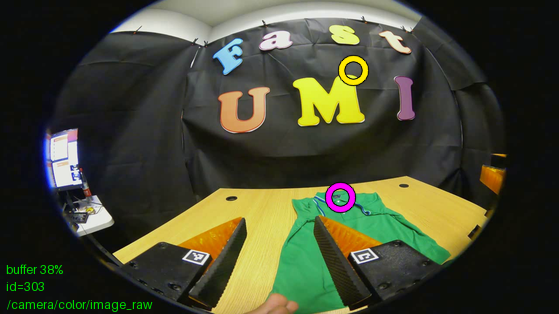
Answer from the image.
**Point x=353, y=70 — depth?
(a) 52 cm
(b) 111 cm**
(a)

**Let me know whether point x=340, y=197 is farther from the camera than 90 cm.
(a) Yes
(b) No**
(b)

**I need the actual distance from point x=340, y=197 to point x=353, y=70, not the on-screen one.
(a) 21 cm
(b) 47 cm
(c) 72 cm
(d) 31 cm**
(c)

